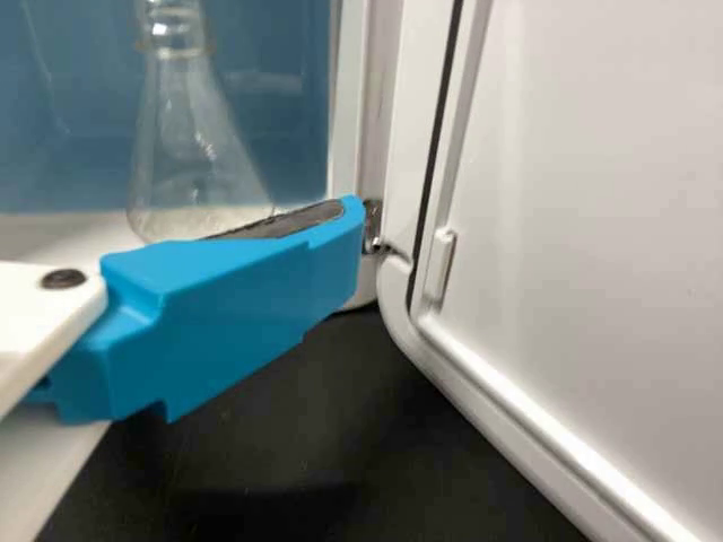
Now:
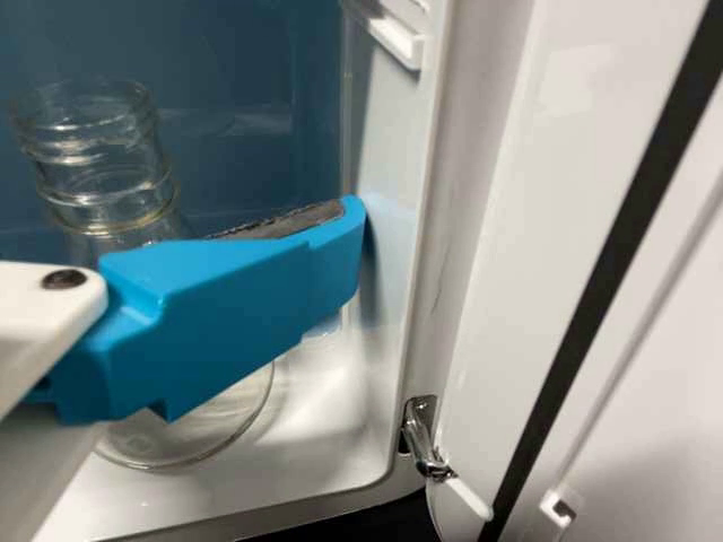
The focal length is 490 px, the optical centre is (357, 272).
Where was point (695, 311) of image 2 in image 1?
[493, 47]
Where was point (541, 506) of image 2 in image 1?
[436, 233]
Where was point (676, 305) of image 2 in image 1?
[486, 48]
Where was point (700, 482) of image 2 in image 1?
[506, 162]
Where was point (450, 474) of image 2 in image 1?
[388, 251]
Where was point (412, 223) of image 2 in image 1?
[362, 46]
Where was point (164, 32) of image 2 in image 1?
out of view
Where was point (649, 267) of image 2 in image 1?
[468, 21]
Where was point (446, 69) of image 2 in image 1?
out of view
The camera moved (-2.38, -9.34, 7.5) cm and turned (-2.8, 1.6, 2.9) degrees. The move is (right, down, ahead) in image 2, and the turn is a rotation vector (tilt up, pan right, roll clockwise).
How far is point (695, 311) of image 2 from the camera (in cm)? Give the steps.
Match in image 1: (493, 47)
Lens distortion: small
Without the rotation = (493, 47) rotated by (2.8, -1.6, -2.9) degrees = (469, 13)
Shift in y = 13 - 311 = -298 px
Pixels from centre = 13 - 272 = -259 px
Depth = (focal length · move down - pixels from centre · move ahead) / shift = (490 · (-9.34) - (-259) · 7.5) / (-298) = (-4576.6 - (-1942.5)) / (-298) = -2634.1 / (-298) = 8.8 cm
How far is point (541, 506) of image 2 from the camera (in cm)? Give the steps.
Match in image 1: (436, 233)
Lens distortion: small
Without the rotation = (436, 233) rotated by (2.8, -1.6, -2.9) degrees = (420, 205)
Shift in y = 205 - 506 = -301 px
Pixels from centre = 205 - 272 = -67 px
Depth = (focal length · move down - pixels from centre · move ahead) / shift = (490 · (-9.34) - (-67) · 7.5) / (-301) = (-4576.6 - (-502.5)) / (-301) = -4074.1 / (-301) = 13.5 cm
